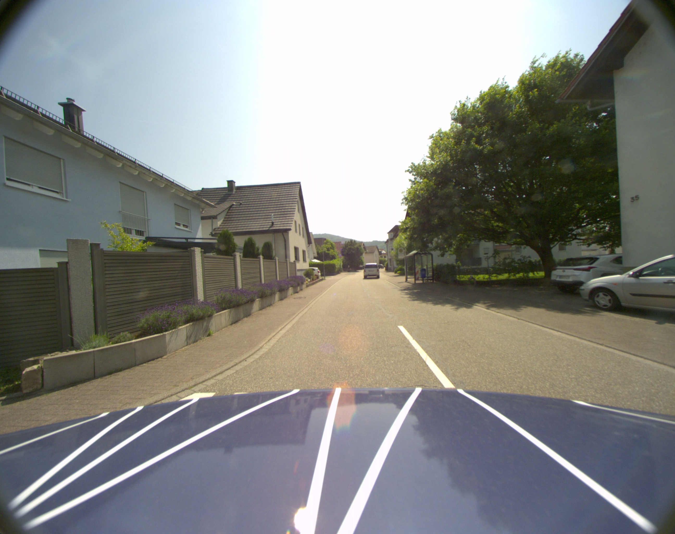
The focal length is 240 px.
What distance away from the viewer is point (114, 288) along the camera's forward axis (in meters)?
4.48

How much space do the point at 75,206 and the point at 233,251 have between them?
5.15m

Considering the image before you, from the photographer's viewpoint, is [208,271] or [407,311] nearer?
[208,271]

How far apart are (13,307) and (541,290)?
1763cm

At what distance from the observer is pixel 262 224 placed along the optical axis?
1872 cm

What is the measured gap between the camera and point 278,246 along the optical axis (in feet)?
60.8

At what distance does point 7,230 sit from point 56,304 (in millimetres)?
4862

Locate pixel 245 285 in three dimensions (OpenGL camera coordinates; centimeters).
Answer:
(-361, -60, -916)

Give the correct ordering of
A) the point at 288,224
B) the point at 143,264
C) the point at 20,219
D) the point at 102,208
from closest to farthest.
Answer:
the point at 143,264 < the point at 20,219 < the point at 102,208 < the point at 288,224

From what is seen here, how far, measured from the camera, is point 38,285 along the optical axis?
3.80 metres

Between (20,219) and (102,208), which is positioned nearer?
(20,219)

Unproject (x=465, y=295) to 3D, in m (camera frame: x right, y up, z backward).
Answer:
(5.93, -1.22, -11.08)

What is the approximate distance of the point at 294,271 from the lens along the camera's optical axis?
670 inches

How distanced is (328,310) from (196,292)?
4.53 m

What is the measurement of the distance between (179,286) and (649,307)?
10745 millimetres

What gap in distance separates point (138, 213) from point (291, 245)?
9.83 meters

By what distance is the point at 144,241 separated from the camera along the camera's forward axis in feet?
33.8

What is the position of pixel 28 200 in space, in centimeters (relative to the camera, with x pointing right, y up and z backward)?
(-865, 194, -661)

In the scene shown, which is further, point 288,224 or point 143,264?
point 288,224

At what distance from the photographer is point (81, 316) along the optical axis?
159 inches

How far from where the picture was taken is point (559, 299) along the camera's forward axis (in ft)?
29.3

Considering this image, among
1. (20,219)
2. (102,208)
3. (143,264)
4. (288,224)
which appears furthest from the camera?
(288,224)

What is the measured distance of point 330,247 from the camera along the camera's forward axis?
57.2m
